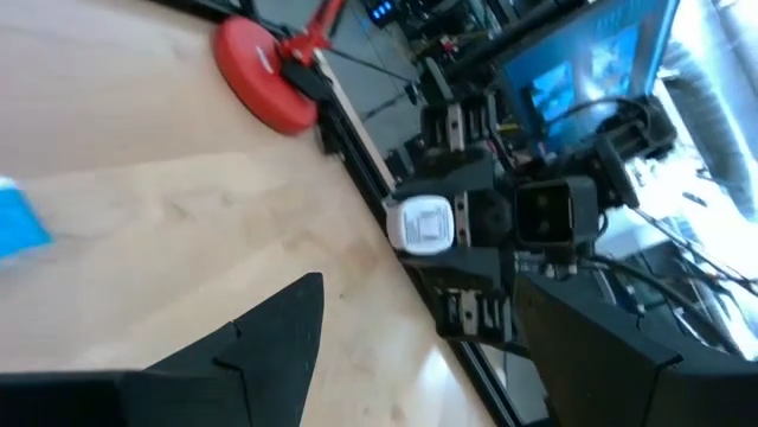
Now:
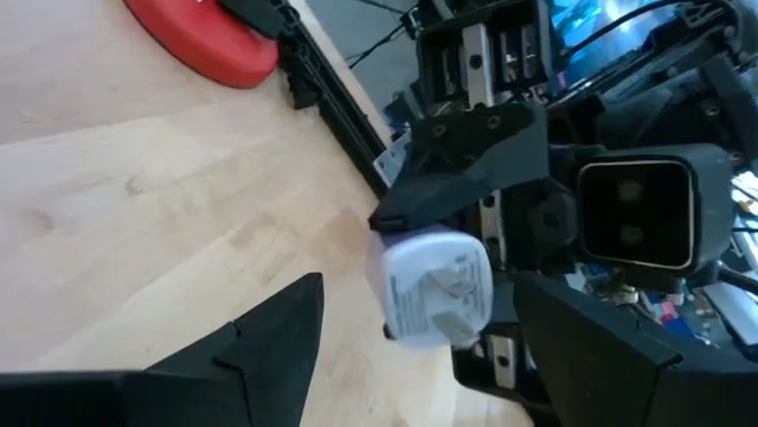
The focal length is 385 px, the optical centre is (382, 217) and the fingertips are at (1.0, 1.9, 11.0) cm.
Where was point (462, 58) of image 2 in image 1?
[447, 123]
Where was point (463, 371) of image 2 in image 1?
[443, 330]
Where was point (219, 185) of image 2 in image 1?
[277, 205]
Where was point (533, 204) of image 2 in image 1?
[487, 209]
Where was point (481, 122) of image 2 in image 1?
[455, 157]
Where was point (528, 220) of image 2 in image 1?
[484, 219]
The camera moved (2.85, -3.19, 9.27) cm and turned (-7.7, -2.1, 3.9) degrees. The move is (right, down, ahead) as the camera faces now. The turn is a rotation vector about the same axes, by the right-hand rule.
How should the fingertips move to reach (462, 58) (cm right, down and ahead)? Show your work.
In image 1: (447, 123)
Lens distortion: small
With the camera's turn undone = (447, 123) rotated by (7.7, 2.1, -3.9) degrees = (456, 60)
Disparity in x = 456 − 462 = -6 px, too small to triangulate
Depth by eye ≈ 17.0 cm
Right of the camera = (x − centre x) × depth / focal length = (462 − 382) × 17.0 / 385 = 3.5 cm
Down from the camera = (y − centre y) × depth / focal length = (58 − 217) × 17.0 / 385 = -7.0 cm
From the fingertips = (right, down, depth) − fingertips = (3.5, -7.0, 17.0) − (1.0, 1.9, 11.0) = (2.5, -8.9, 6.0) cm
Between the fingers? no
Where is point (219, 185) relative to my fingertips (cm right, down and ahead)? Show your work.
In image 1: (277, 205)
Lens distortion: small
With the camera's turn undone = (277, 205) rotated by (7.7, 2.1, -3.9) degrees = (289, 160)
Disparity in x = 289 − 219 = 70 px
Pixels from centre = 289 − 382 = -93 px
Depth = (focal length × move right − pixels from centre × move ahead) / disparity = (385 × 2.85 − (-93) × 9.27) / 70 = (1097.25 − (-862.11)) / 70 = 1959.36 / 70 = 28.0 cm
Right of the camera = (x − centre x) × depth / focal length = (219 − 382) × 28.0 / 385 = -11.9 cm
Down from the camera = (y − centre y) × depth / focal length = (185 − 217) × 28.0 / 385 = -2.3 cm
From the fingertips = (right, down, depth) − fingertips = (-11.9, -2.3, 28.0) − (1.0, 1.9, 11.0) = (-12.9, -4.2, 17.0) cm
Between the fingers? no
